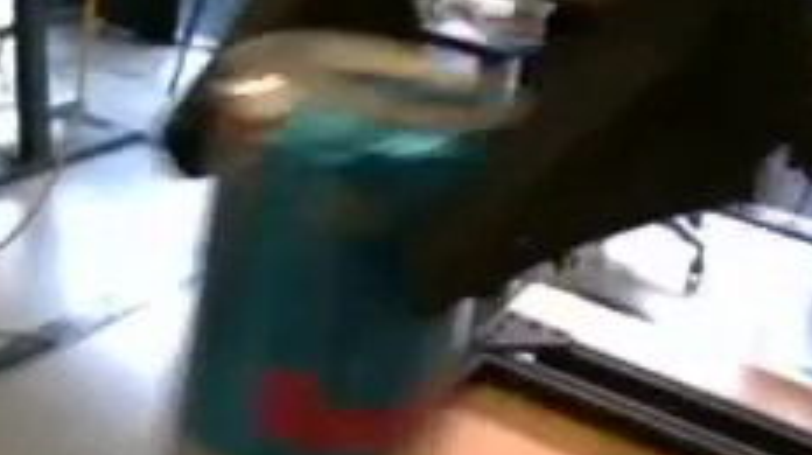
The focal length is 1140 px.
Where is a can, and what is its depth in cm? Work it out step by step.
Pixel: (351, 124)
Endpoints: (191, 346), (452, 377)
Size in the image = sqrt((452 - 191)^2 + (377 - 346)^2) = 263 px
True size ≈ 4.5 cm
Distance from the camera = focal length * true size / size in the image = 1140 * 4.5 / 263 = 19.5 cm
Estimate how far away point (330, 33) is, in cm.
21.1
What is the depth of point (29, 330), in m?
2.359
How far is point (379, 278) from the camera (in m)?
0.184
